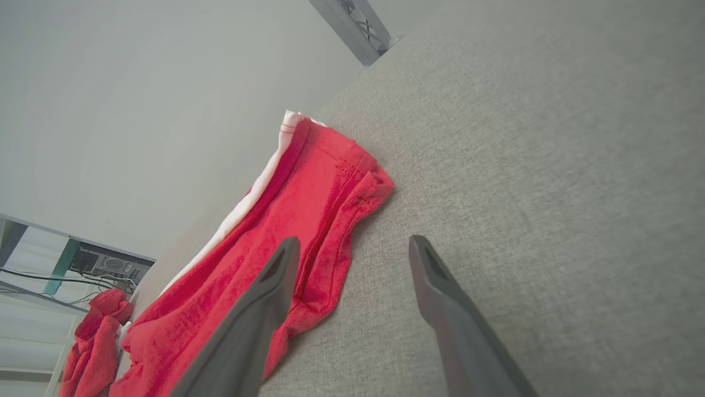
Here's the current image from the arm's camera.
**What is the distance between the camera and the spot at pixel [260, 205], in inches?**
8.8 in from the camera.

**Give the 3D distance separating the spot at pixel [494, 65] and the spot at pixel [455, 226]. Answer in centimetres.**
It comes to 9.6 cm.

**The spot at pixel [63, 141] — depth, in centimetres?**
It's about 56.3 cm away.

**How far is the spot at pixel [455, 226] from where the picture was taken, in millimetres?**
Somewhere near 116 mm.

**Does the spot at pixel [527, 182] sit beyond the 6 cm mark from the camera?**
yes

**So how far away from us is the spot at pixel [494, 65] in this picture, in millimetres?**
It's 147 mm away.

